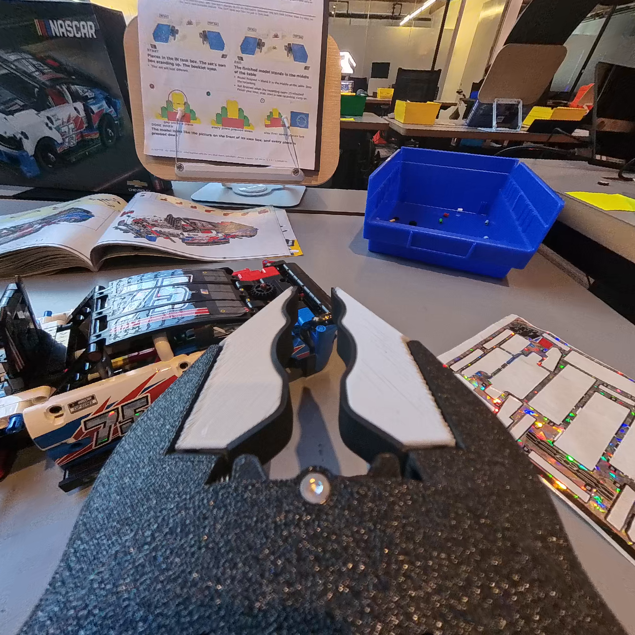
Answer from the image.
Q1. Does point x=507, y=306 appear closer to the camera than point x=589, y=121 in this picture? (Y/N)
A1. Y.

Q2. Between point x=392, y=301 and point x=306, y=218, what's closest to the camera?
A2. point x=392, y=301

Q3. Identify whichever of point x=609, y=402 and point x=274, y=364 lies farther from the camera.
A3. point x=609, y=402

